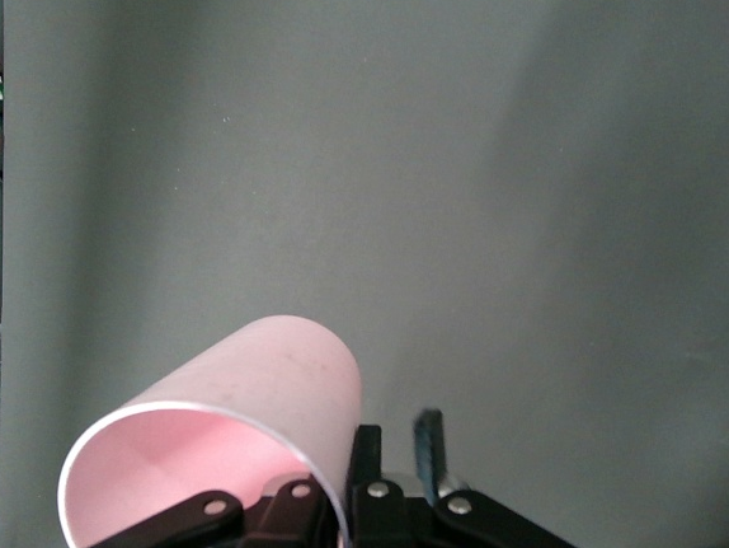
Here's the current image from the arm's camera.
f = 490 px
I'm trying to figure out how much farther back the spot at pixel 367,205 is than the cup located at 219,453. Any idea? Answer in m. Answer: 0.359 m
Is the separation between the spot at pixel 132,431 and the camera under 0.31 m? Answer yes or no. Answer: yes
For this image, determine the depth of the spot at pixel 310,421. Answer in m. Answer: 0.119 m
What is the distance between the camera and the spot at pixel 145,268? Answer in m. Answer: 0.599 m
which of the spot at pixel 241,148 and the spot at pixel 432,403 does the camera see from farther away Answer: the spot at pixel 432,403
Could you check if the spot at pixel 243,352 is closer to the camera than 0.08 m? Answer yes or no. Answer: no
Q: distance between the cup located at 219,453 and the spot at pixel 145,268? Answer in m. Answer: 0.484 m
